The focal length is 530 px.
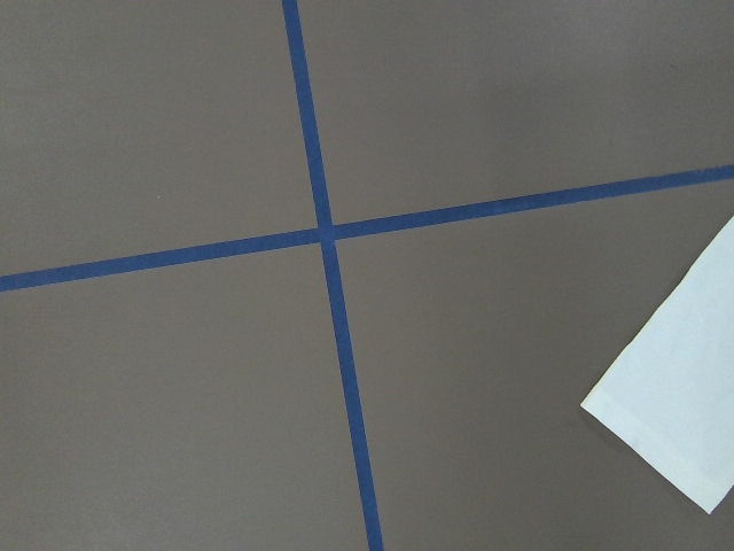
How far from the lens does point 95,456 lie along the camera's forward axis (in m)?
0.35

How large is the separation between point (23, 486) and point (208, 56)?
30.9 cm

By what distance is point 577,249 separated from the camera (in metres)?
0.37

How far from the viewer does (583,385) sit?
36.7 cm

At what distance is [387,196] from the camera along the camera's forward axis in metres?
0.36

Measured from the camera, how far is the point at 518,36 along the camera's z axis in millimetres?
365

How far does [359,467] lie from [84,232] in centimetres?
24.0

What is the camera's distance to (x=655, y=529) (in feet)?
1.21

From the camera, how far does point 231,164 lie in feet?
1.17

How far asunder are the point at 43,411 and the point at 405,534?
10.00 inches

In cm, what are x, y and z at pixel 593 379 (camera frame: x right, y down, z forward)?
(15.6, 6.9, 36.7)

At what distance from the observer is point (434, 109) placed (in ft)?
1.19

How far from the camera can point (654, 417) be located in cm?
36.8

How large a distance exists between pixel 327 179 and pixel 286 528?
0.773 feet

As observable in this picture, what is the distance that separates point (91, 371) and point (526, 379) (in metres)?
0.29

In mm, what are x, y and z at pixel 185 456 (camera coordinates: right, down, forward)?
(-121, 118, 354)

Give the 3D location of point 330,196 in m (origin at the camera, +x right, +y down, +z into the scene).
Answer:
(-0.025, -0.055, 0.359)

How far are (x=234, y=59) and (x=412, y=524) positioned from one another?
0.33 metres
